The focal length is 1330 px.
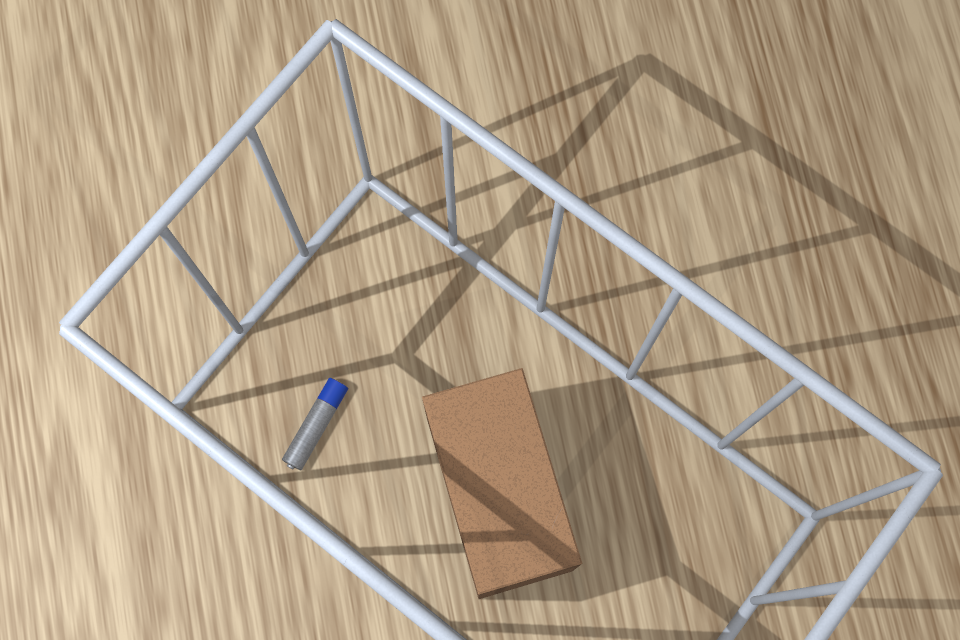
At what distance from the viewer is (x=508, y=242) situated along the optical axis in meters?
0.643

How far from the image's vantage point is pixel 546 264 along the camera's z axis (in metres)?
0.550

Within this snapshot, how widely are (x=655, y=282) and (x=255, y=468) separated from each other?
208mm

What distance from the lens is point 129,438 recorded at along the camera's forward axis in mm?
621

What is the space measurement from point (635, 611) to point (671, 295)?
7.47 inches

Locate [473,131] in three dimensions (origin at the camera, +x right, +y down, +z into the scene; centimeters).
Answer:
(-0.2, -6.7, 47.3)

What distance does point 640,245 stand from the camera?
463mm

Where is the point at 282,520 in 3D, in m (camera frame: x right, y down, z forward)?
(-0.091, 0.092, 0.612)

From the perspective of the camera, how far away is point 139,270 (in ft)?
2.100

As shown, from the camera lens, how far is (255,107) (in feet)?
1.558

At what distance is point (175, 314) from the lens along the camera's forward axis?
635 millimetres

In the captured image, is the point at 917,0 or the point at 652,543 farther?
the point at 917,0

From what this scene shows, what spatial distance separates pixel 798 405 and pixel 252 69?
31.3 cm

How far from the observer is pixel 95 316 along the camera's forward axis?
0.635 meters

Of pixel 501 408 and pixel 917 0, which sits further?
pixel 917 0

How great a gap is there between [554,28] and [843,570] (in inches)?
11.70

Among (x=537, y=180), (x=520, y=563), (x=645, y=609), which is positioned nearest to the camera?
(x=537, y=180)
